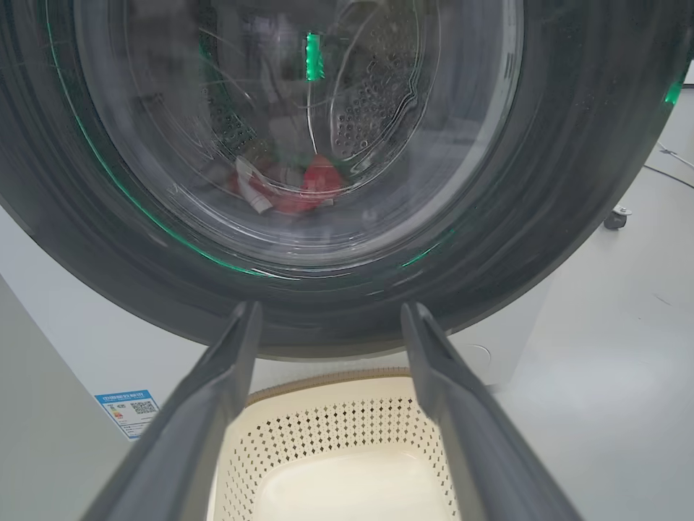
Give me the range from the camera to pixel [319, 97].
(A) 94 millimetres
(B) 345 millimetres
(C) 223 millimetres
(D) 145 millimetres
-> B
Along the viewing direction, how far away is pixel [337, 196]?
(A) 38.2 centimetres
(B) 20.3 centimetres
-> A
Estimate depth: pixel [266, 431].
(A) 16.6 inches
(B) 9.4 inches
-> A
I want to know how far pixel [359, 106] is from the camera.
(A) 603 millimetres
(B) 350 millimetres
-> B
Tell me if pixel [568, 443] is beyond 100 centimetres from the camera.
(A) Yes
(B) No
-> B
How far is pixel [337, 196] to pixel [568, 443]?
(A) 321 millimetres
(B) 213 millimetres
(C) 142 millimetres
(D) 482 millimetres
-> D
